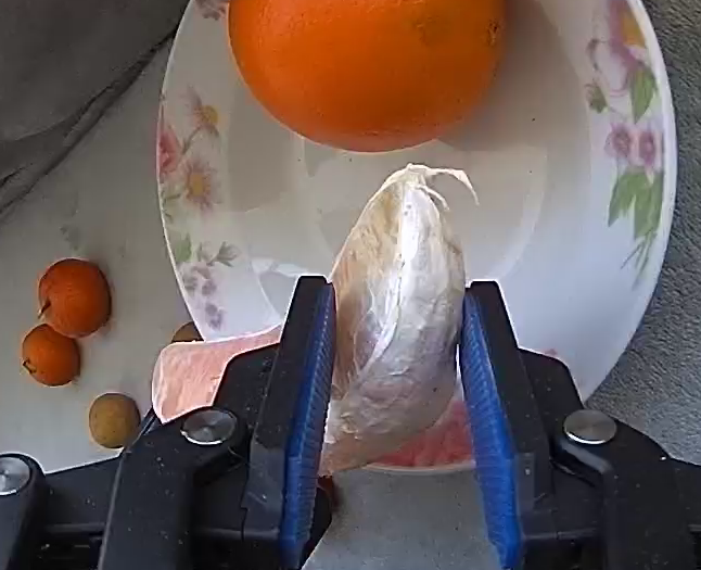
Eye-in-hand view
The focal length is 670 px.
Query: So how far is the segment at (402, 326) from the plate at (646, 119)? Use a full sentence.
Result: The distance from the segment at (402, 326) to the plate at (646, 119) is 7.0 centimetres.
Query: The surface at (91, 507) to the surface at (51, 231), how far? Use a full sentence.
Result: A straight line from the surface at (91, 507) to the surface at (51, 231) would be 33.9 centimetres long.
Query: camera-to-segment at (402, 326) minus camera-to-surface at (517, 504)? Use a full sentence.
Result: Depth-wise, the segment at (402, 326) exceeds the surface at (517, 504) by 4.0 centimetres.
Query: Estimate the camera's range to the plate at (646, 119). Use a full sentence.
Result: Along the camera's viewing axis, the plate at (646, 119) is 13.1 centimetres out.
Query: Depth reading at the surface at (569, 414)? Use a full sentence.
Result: The distance from the camera to the surface at (569, 414) comes out to 9.1 centimetres.
